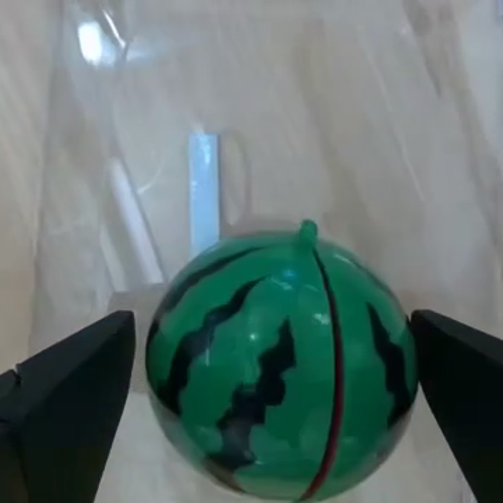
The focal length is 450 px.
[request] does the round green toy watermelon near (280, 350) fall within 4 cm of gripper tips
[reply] yes
